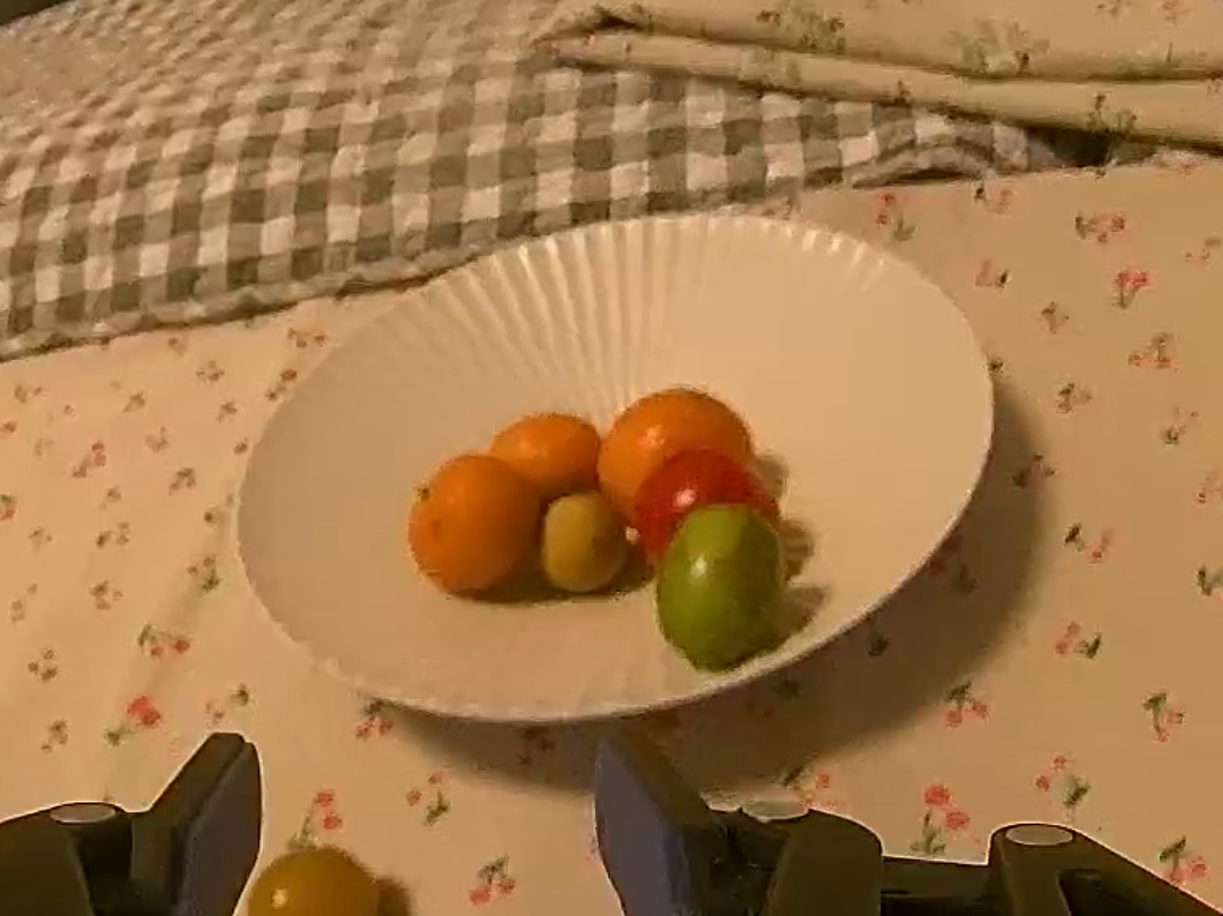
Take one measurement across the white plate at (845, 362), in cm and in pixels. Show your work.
Physical size ≈ 20.9 cm
Opposite edges: (242, 563), (987, 376)
Apparent size = √((987 − 242)² + (563 − 376)²) = 768 px
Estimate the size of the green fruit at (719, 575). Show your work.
Physical size ≈ 3.6 cm
Opposite edges: (714, 670), (723, 505)
Apparent size = √((723 − 714)² + (670 − 505)²) = 165 px
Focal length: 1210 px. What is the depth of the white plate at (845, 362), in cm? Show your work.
Distance = focal length × physical size ÷ apparent size = 1210 × 20.9 ÷ 768 = 32.9 cm
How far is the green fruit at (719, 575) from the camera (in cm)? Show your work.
Distance = focal length × physical size ÷ apparent size = 1210 × 3.6 ÷ 165 = 26.4 cm
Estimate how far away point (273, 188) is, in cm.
52.7
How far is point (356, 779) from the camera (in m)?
0.312
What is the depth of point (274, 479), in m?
0.362
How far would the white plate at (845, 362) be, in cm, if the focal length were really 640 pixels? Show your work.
Distance = focal length × physical size ÷ apparent size = 640 × 20.9 ÷ 768 = 17.4 cm
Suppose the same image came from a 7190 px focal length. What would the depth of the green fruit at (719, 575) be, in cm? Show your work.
Distance = focal length × physical size ÷ apparent size = 7190 × 3.6 ÷ 165 = 156.9 cm
